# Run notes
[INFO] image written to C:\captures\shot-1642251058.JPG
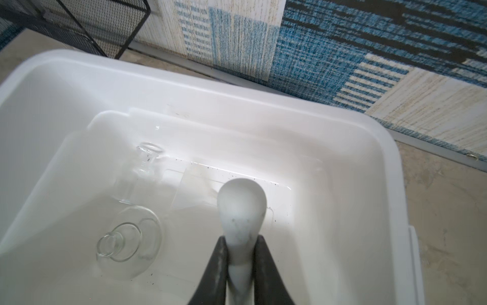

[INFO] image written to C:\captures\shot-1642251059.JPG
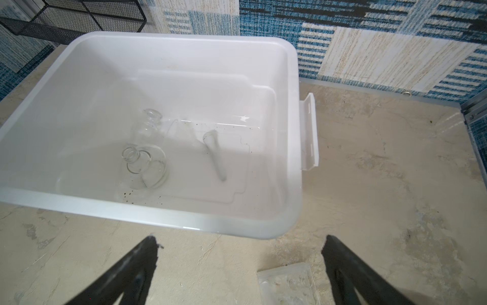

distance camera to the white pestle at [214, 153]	0.36 m
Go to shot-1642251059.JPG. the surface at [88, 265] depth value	0.28 m
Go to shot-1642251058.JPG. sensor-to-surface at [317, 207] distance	0.20 m
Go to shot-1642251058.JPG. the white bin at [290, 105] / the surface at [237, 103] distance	0.04 m
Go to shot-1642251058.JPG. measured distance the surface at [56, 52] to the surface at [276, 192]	0.30 m
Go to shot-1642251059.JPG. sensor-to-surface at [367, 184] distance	0.32 m
